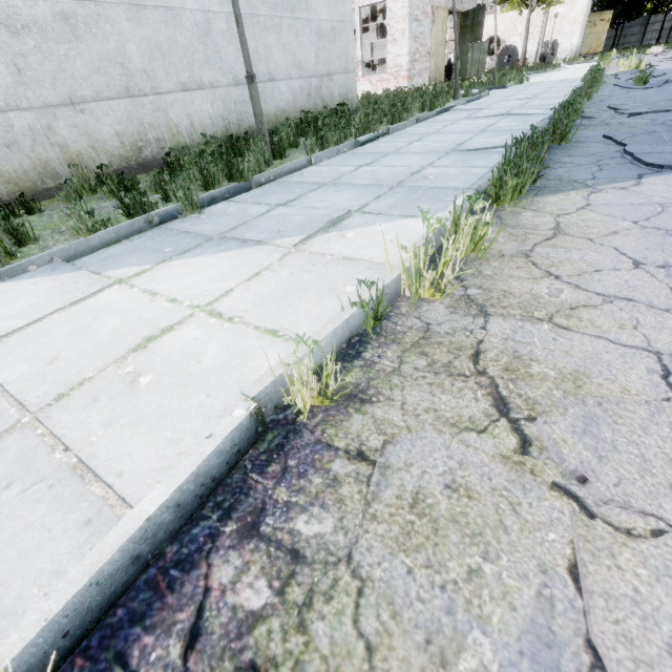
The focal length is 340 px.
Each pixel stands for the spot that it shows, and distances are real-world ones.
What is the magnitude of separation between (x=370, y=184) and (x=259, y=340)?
324cm

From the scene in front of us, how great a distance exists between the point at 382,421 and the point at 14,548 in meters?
1.30

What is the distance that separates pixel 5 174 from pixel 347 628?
771 centimetres

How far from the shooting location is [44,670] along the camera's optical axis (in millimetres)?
805

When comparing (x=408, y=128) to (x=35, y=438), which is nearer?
(x=35, y=438)

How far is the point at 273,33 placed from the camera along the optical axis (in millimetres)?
8773

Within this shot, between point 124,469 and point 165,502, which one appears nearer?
point 165,502

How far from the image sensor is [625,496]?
0.98 m

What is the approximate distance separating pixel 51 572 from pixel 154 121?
27.5 ft

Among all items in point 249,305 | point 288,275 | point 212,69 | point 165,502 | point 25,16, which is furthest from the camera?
point 212,69

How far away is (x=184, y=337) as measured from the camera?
1.96 metres

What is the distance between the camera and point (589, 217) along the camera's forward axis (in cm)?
269

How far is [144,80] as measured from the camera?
6.62 meters

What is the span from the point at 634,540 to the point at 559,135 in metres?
5.79

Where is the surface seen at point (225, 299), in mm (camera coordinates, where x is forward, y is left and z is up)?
(2266, 747, 244)

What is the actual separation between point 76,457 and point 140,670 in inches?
33.3

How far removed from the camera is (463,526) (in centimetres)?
97

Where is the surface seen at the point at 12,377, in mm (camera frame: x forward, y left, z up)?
(1830, 1764, -226)

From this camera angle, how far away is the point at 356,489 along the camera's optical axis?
112 centimetres

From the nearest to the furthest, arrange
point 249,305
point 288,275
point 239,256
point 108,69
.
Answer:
1. point 249,305
2. point 288,275
3. point 239,256
4. point 108,69

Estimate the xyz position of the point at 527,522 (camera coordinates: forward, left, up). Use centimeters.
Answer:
(98, -56, -55)

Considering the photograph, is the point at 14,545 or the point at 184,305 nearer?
the point at 14,545

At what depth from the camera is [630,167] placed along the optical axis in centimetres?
364
